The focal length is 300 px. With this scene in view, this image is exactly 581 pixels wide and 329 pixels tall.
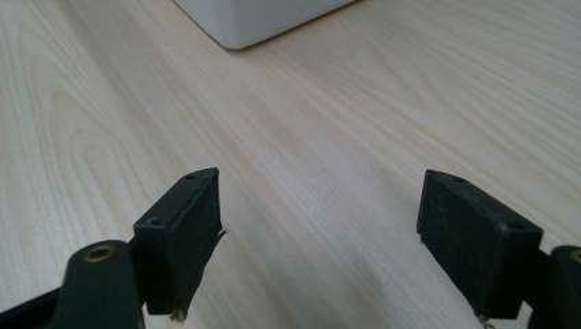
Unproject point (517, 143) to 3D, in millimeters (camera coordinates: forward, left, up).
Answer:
(167, -129, 12)

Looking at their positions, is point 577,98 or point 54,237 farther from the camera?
point 577,98

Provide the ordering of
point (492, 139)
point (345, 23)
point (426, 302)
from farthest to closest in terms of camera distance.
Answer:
point (345, 23), point (492, 139), point (426, 302)

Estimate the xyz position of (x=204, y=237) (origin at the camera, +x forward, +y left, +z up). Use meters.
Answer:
(0.085, 0.024, -0.021)

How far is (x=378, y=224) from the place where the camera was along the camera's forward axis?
0.459 feet

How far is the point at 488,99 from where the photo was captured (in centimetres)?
18.5

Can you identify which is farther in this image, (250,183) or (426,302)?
(250,183)

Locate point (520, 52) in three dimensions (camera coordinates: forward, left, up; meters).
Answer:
(0.211, -0.164, 0.080)

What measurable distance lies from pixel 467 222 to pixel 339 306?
0.067 metres

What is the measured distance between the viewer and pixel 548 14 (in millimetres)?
237

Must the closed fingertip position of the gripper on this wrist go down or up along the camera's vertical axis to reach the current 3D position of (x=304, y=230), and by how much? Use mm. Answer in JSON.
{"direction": "down", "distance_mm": 24}

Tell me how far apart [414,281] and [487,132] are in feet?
0.335

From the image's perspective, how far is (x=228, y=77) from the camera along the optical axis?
0.190m

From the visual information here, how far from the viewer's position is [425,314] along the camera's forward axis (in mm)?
119

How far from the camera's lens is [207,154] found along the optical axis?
0.159 m

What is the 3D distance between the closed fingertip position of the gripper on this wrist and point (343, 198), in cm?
4.0

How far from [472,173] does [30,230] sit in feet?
0.711

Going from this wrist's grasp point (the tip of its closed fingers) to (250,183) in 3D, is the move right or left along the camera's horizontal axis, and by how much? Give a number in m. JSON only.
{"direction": "left", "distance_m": 0.029}

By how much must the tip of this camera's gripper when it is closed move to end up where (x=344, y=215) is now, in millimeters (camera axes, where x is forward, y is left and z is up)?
(29, -17, -18)

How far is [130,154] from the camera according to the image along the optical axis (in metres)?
0.157

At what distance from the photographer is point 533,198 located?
14.9 cm

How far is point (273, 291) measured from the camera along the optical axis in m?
0.123

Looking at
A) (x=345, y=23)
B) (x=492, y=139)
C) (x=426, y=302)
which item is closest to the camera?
(x=426, y=302)

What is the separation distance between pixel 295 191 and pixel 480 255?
0.088 metres

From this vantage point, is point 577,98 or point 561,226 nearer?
point 561,226

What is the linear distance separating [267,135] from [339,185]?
1.91 inches
